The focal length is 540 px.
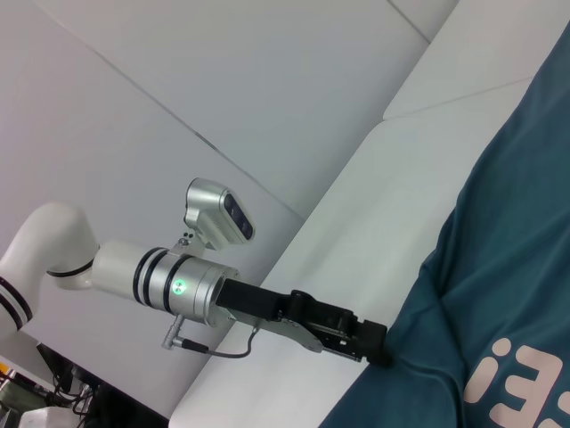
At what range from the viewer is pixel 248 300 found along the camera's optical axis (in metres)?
0.492

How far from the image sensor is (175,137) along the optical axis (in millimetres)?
887

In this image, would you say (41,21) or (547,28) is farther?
(41,21)

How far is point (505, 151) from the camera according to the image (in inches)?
20.56

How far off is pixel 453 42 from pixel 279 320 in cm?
60.6

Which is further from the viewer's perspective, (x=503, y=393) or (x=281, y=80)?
(x=281, y=80)

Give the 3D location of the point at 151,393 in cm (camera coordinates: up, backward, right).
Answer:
(-27.7, -85.2, -21.6)

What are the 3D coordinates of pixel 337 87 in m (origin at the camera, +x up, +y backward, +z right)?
(0.230, -0.967, 0.086)

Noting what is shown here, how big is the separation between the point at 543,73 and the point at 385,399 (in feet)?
1.209

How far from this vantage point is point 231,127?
0.914m

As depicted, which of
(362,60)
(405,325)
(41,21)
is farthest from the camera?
(362,60)

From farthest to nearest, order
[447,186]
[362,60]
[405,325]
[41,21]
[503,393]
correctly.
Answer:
[362,60]
[41,21]
[447,186]
[405,325]
[503,393]

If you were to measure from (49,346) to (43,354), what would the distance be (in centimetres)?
92.0

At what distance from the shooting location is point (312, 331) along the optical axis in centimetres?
46.9

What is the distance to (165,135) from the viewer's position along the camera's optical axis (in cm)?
88.2

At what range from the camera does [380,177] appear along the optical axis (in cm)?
76.1

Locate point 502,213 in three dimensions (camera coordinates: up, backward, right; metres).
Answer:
(0.002, -0.467, 0.183)

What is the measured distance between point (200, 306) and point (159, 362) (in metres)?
0.408

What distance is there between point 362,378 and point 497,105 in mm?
357

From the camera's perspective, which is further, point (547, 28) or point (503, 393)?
point (547, 28)

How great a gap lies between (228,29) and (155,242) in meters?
0.372

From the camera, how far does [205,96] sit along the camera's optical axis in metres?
0.898

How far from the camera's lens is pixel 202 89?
89.6cm
